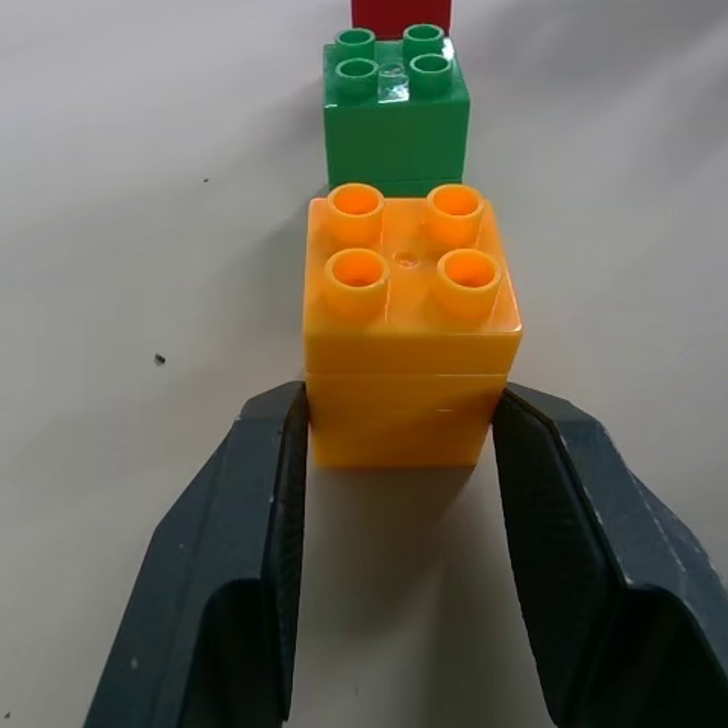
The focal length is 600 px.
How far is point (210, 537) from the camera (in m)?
0.064
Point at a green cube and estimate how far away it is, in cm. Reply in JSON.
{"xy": [398, 102], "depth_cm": 13.7}
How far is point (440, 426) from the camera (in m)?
0.105
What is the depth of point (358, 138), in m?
0.145
